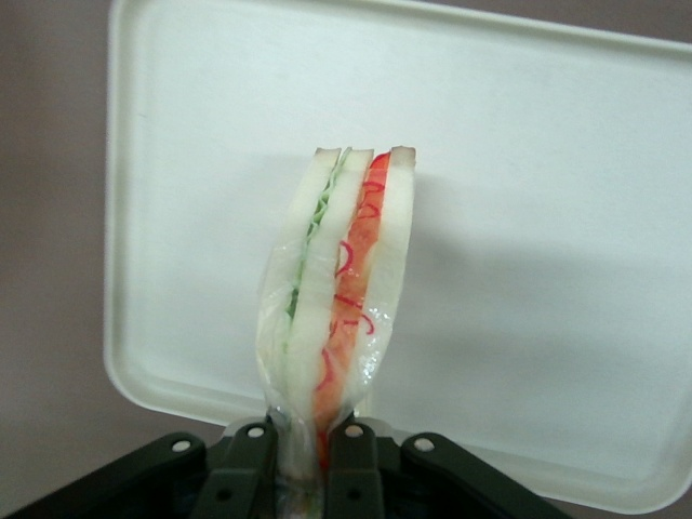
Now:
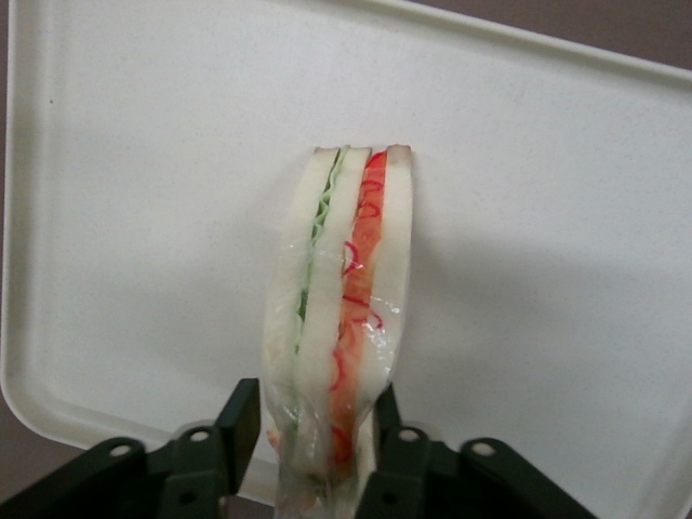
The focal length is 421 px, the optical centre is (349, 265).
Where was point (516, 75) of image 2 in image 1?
[540, 60]
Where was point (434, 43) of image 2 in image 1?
[469, 39]
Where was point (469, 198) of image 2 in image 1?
[506, 168]
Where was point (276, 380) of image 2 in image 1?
moved
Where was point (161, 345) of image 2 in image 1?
[243, 319]
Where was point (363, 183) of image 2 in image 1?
moved
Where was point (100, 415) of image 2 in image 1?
[190, 387]
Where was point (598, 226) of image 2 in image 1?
[619, 183]
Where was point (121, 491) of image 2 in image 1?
on the gripper
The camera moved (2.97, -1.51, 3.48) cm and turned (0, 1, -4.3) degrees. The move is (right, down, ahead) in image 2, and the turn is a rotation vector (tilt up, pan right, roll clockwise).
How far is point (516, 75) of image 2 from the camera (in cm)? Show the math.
Same point in image 1: (540, 60)
Lens distortion: small
With the camera's turn undone = (540, 60) rotated by (0, -1, 4.3) degrees = (546, 76)
Disparity in x = 546 - 516 = 30 px
Pixels from centre = 546 - 349 = 197 px
Depth = (focal length * move right - pixels from centre * move ahead) / disparity = (421 * 2.97 - 197 * 3.48) / 30 = (1250.37 - 685.56) / 30 = 564.81 / 30 = 18.8 cm
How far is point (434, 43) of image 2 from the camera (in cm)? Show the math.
Same point in image 1: (469, 39)
Lens distortion: small
With the camera's turn undone = (469, 39) rotated by (0, -1, 4.3) degrees = (478, 49)
Disparity in x = 478 - 434 = 44 px
Pixels from centre = 478 - 349 = 129 px
Depth = (focal length * move right - pixels from centre * move ahead) / disparity = (421 * 2.97 - 129 * 3.48) / 44 = (1250.37 - 448.92) / 44 = 801.45 / 44 = 18.2 cm
